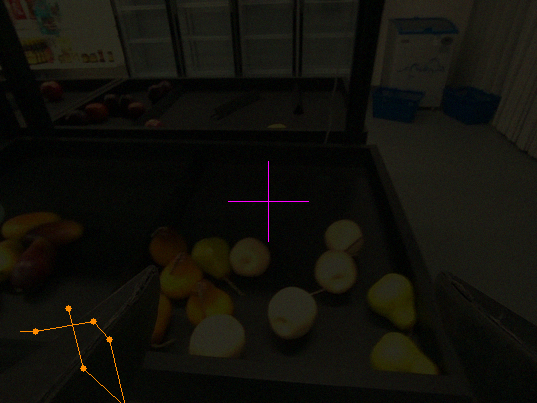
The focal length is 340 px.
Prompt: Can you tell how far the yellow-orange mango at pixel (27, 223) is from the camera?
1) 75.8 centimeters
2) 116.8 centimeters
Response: 1

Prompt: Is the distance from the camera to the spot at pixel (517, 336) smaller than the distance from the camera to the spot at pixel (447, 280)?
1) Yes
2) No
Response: 1

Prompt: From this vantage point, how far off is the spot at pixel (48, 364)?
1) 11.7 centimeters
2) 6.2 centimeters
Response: 2

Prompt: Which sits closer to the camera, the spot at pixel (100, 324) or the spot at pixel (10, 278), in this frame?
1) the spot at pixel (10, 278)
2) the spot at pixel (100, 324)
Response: 2

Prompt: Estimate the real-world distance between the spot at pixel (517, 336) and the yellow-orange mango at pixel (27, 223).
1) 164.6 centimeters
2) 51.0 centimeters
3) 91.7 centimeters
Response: 3

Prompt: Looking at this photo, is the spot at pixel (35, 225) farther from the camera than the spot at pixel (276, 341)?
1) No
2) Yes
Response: 2

